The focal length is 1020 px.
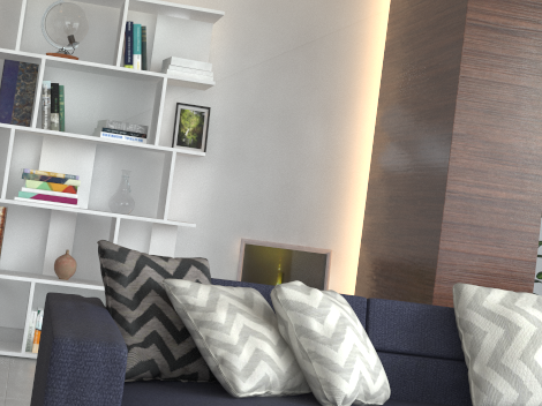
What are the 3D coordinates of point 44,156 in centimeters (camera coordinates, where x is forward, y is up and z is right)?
(514, 24, -116)

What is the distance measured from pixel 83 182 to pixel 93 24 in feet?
2.71

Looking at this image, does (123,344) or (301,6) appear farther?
(301,6)

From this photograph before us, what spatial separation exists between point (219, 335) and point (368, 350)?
496 mm

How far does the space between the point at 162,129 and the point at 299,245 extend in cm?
96

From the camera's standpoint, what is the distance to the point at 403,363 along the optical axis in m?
3.33

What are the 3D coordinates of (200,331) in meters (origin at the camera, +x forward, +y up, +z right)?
(2.86, -0.36, -0.20)

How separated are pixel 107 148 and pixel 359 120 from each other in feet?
4.50

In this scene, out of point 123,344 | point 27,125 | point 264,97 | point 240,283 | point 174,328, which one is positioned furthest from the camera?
point 264,97

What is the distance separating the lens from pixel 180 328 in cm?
299

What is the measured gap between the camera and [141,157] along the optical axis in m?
5.29

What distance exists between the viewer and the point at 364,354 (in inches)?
120

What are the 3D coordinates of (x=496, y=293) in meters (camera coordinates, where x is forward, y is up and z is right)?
(3.37, -0.29, 0.73)

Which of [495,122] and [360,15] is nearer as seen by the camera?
[495,122]

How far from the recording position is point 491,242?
448 centimetres

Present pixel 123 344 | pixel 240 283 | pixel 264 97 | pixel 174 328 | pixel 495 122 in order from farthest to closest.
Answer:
pixel 264 97 > pixel 495 122 > pixel 240 283 > pixel 174 328 > pixel 123 344

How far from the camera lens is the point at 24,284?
516 centimetres

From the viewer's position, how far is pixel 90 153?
5.19 m

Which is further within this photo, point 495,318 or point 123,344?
point 495,318

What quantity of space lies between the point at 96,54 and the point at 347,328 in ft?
8.93

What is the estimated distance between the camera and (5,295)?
5137 millimetres

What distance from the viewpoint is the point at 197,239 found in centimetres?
536

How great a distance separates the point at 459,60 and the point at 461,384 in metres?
1.63
